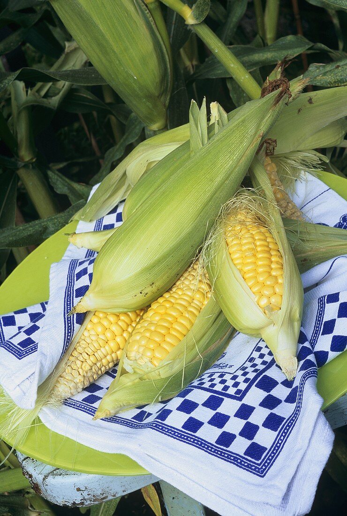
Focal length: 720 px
Out of the corn plant leaf at (255, 56) and the partially shucked corn at (169, 345), closest to the camera is the partially shucked corn.
Edge to edge, the partially shucked corn at (169, 345) spans 6.8 cm.
